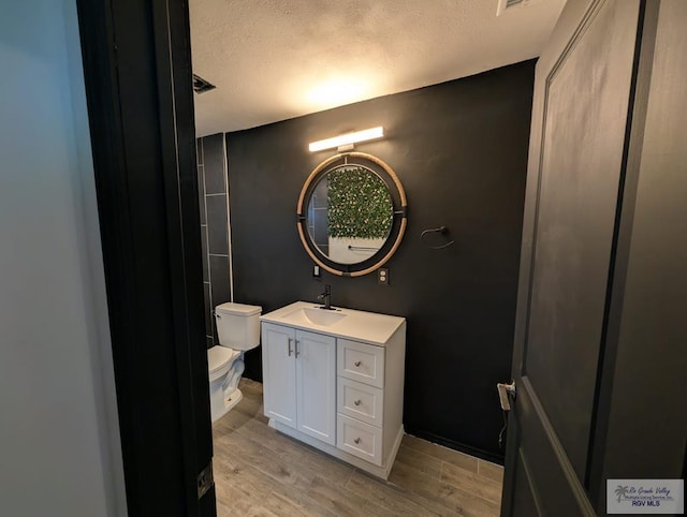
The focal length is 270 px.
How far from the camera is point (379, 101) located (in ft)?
5.89

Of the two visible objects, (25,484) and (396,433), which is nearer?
(25,484)

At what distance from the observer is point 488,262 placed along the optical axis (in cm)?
160

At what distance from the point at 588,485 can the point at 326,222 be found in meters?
1.82

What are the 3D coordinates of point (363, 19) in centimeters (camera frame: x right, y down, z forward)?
(8, -102, 114)

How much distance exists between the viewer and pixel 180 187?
1.60ft

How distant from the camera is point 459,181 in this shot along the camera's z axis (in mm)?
1640

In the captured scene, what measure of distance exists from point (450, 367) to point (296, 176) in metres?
1.80

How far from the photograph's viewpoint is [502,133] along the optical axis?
1507 mm

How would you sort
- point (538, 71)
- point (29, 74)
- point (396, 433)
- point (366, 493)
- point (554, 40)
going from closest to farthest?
point (29, 74) → point (554, 40) → point (538, 71) → point (366, 493) → point (396, 433)

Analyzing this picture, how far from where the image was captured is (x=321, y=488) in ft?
4.97

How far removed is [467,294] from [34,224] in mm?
1795

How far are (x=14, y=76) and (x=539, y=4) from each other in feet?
5.25

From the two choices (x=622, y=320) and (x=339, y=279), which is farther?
(x=339, y=279)

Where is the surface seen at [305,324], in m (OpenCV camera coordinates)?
(-0.25, 0.43, 1.75)

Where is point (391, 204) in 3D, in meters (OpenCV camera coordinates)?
(0.33, -0.37, 1.83)

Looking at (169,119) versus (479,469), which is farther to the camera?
(479,469)

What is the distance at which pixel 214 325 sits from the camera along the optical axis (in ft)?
8.98

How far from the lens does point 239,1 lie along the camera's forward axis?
1.05 meters

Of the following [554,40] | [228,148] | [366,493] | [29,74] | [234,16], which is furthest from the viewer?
[228,148]

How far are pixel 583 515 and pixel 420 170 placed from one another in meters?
1.63

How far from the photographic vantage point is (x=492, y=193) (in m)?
1.56

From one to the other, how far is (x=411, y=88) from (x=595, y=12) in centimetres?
124
